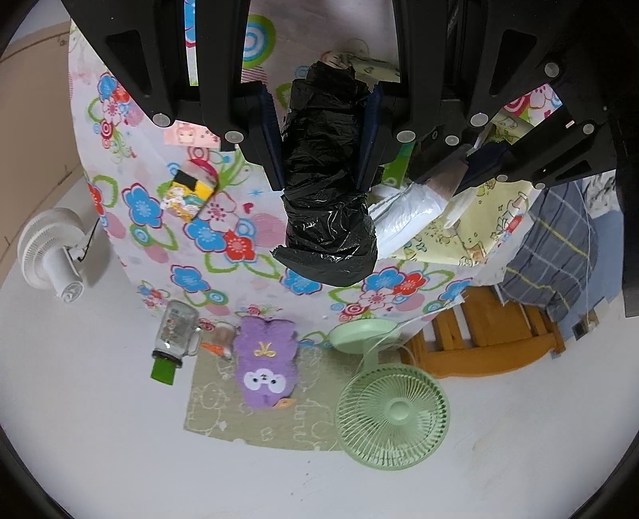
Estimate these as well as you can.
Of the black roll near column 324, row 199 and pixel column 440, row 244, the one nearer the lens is the black roll near column 324, row 199.
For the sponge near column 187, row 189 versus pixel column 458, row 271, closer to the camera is the sponge near column 187, row 189.
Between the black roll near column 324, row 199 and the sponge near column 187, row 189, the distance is 8.6 inches.
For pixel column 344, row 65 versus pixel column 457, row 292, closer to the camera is pixel column 344, row 65.
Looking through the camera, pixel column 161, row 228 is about 12.9 inches away.
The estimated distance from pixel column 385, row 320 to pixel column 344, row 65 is 19.7 inches.
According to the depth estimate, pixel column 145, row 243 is 13.9 inches from the camera.
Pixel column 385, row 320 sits 20.2 inches from the camera.
